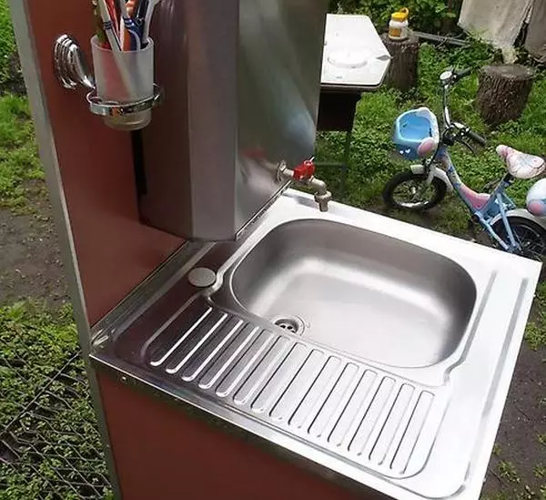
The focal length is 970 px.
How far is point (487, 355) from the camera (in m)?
1.26
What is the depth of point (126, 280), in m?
1.28
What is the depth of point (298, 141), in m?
1.33
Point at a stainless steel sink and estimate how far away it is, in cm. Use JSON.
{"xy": [358, 292], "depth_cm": 146.6}
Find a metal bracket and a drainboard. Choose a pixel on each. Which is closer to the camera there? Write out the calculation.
Metal bracket: at (85, 78), depth: about 107.2 cm
Drainboard: at (300, 388), depth: about 122.6 cm
Depths: 107.2 < 122.6
Closer: metal bracket
